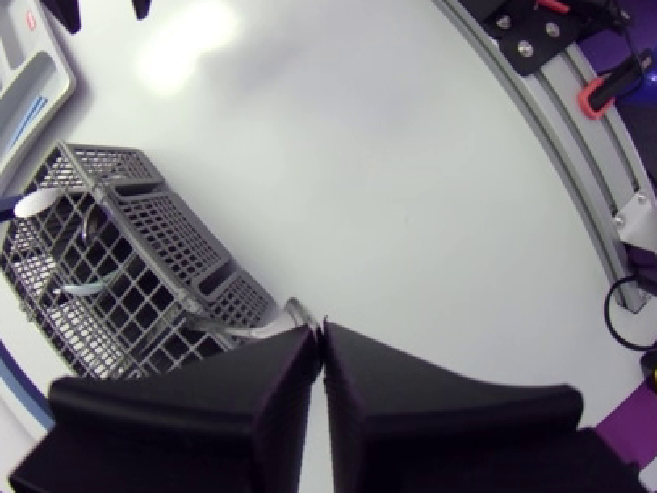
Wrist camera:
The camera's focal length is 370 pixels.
How far is the surface at x=31, y=338 from me, looking through this camera?

385 mm

Tell me how far into the scene the surface at x=615, y=254 sits, measured from the camera.

280 mm

The surface at x=435, y=118 is how far from the camera?

304 mm

Of the surface at x=580, y=471 and the surface at x=560, y=362, which is a longer way from the camera?

the surface at x=560, y=362

quick check: the surface at x=525, y=327 or the surface at x=410, y=400 closer to cam?

the surface at x=410, y=400

Could you tell me how far apart the surface at x=580, y=471 and the surface at x=31, y=338 really are?

587 mm

